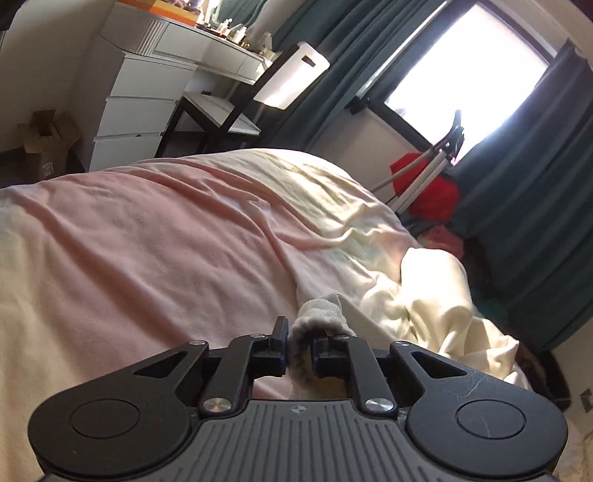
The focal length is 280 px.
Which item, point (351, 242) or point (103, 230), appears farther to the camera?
point (351, 242)

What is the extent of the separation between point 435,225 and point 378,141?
2.279 ft

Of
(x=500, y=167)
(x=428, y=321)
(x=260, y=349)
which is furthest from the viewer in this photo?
(x=500, y=167)

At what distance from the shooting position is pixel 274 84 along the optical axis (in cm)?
111.8

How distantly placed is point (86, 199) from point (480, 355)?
21.45 inches

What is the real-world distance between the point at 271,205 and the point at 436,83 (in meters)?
1.802

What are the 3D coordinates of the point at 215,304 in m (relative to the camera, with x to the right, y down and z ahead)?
(-0.065, 0.038, 0.213)

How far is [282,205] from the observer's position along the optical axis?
0.381 metres

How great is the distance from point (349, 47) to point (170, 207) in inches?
73.82

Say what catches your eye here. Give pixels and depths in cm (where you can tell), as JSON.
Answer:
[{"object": "chair", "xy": [237, 111], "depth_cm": 115.8}, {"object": "garment", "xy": [437, 297], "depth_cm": 39.2}, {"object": "red bag", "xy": [426, 189]}, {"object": "white dresser", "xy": [141, 93], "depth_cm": 84.6}, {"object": "cardboard box", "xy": [41, 145]}, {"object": "hem", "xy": [322, 312]}]

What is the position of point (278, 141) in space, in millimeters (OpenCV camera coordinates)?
(-128, -809, 1819)

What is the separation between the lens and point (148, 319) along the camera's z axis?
169 mm

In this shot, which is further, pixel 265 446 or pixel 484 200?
pixel 484 200

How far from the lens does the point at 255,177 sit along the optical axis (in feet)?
1.290

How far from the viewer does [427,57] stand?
1.377 meters

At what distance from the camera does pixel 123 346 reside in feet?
0.478

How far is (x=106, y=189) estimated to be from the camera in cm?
21.9

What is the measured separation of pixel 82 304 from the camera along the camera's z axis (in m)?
0.142
